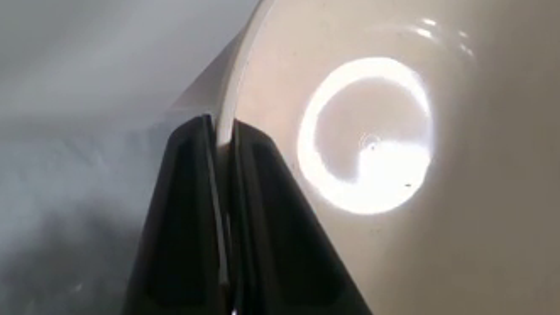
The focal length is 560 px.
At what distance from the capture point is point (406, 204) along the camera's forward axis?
0.195 metres

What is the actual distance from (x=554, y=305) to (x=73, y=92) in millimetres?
416

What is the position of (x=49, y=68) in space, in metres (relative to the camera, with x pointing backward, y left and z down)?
(-0.408, 0.179, -0.070)

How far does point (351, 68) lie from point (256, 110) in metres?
0.040

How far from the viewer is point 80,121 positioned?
0.591 meters

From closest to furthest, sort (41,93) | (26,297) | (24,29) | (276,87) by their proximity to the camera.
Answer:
(276,87), (24,29), (41,93), (26,297)

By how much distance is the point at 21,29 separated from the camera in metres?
0.330

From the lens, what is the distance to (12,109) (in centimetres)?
48.9

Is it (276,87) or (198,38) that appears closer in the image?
(276,87)

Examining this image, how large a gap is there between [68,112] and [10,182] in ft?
0.696

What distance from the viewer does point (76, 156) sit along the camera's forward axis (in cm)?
73.8

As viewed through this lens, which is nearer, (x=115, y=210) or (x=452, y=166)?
(x=452, y=166)

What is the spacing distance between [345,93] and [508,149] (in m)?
0.056

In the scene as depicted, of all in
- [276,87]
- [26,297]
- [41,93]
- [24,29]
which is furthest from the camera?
[26,297]

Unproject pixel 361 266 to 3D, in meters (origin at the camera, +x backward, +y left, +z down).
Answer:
(-0.187, -0.026, 0.036)

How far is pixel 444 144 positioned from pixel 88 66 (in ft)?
1.041

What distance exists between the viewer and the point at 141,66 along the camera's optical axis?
1.499ft

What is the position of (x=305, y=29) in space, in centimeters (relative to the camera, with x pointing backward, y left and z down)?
(-15.9, -0.6, -3.6)

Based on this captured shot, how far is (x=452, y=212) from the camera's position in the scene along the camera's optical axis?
0.195 meters

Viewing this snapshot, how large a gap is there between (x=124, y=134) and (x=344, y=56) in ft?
2.130

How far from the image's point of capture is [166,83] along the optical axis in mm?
526

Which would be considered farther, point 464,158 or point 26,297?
point 26,297

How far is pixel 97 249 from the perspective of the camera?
73.0 centimetres
